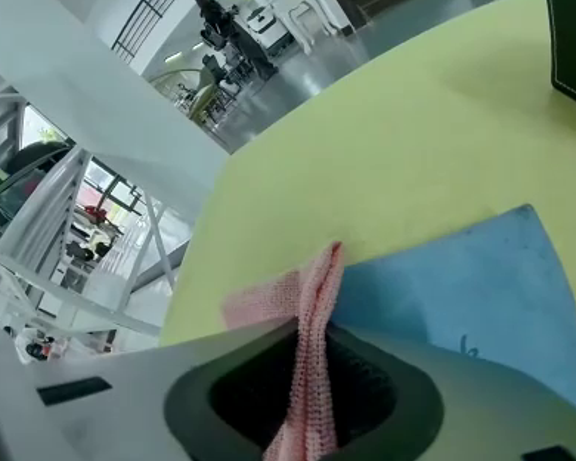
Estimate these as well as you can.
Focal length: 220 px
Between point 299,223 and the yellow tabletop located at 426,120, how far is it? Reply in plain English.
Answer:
Straight-line distance, the yellow tabletop located at 426,120 to point 299,223: 12.5 centimetres.
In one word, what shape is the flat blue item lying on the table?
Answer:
Rectangular
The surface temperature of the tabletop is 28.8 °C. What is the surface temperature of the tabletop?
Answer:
It is 28.8 °C.
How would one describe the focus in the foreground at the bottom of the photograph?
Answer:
The gripper at the bottom of the photograph appears blurred.
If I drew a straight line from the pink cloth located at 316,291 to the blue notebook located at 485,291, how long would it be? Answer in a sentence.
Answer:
distance from the pink cloth located at 316,291 to the blue notebook located at 485,291 is roughly 7.1 centimetres
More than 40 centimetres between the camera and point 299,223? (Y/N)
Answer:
N
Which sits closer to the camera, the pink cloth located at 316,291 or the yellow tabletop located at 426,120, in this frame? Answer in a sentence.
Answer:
Between the pink cloth located at 316,291 and the yellow tabletop located at 426,120, the one more in the foreground is the pink cloth.
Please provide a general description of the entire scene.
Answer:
The photograph shows a tilted, close view of a yellow-green tabletop, with a pink cloth held near a dark gripper and a flat blue item lying nearby. A black object is partly visible at the upper right edge. In the background is a bright indoor space with white railings, a grey floor and various pieces of furniture or equipment.
